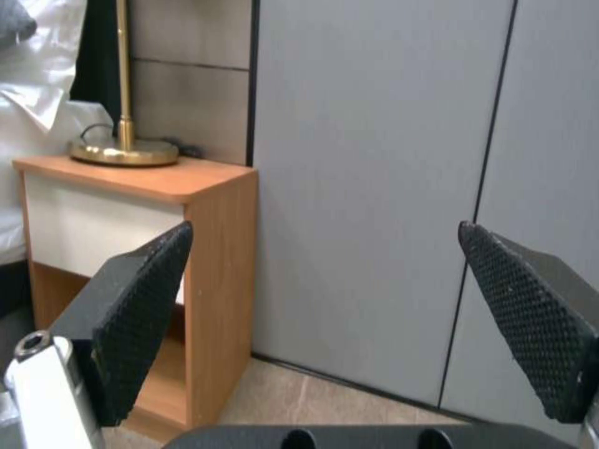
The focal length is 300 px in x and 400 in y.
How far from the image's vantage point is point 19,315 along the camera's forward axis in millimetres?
637

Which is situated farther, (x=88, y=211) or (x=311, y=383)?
(x=311, y=383)

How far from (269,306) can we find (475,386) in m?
0.538

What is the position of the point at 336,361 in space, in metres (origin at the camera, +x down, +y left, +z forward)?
(0.280, -0.099, 0.834)

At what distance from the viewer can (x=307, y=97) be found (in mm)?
694

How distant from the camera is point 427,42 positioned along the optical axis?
1.957 feet

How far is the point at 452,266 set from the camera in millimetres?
681

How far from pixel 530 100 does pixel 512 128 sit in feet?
0.147

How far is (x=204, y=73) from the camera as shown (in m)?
0.753

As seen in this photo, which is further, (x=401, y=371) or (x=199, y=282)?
(x=401, y=371)

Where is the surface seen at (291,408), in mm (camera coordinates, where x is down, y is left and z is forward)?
(340, 21, 754)

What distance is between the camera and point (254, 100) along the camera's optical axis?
73.6cm

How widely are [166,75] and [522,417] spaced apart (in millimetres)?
1084

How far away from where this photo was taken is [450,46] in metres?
0.585

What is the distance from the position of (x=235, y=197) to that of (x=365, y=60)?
0.354 metres

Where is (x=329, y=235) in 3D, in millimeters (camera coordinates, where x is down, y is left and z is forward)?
(18, -72, 756)

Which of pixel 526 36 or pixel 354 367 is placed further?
pixel 354 367

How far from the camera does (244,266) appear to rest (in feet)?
2.524

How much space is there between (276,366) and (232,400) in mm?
155

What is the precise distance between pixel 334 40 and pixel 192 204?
1.300ft

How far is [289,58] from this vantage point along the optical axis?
2.252 ft
